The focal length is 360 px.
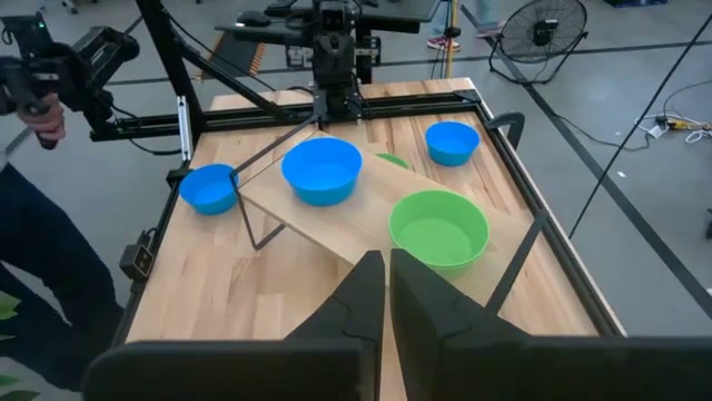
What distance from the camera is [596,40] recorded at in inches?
125.44

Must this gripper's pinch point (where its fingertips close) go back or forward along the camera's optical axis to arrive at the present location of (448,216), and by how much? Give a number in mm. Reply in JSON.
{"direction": "forward", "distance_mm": 369}

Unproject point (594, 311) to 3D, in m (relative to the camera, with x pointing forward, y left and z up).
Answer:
(0.538, -0.363, -0.163)

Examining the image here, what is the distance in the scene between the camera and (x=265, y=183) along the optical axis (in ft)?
1.900

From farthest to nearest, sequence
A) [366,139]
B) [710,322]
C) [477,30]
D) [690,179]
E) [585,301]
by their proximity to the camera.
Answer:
[477,30] → [690,179] → [710,322] → [366,139] → [585,301]

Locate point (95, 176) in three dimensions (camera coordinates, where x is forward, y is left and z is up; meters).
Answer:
(2.126, 1.536, 0.155)

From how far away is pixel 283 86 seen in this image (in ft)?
9.060

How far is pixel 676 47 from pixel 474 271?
390.5cm

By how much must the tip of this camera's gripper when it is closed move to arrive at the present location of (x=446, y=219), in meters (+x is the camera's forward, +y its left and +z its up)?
(0.371, -0.114, -0.005)

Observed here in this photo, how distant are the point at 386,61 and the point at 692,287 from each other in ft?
8.257

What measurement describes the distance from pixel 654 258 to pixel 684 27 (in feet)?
9.934

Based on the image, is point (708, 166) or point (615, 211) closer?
point (615, 211)

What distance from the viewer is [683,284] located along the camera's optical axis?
4.933 feet

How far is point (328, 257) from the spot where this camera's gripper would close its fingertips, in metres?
0.548

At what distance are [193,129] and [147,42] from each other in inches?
130.80

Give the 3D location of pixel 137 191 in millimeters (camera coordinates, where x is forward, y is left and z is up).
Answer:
(2021, 1218, 66)

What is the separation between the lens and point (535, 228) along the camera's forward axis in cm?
45.1

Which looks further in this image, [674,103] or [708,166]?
[674,103]

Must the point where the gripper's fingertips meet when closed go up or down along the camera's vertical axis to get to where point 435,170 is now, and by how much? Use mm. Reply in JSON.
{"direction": "up", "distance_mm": 88}

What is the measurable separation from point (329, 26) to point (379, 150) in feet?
0.952

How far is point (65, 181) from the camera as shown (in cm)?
211.4

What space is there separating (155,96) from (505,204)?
9.361ft

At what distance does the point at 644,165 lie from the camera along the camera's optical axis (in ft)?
6.679

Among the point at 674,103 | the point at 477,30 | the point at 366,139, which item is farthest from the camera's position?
the point at 477,30

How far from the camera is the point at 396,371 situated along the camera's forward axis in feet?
1.670

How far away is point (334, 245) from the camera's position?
488mm

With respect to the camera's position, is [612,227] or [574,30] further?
[574,30]
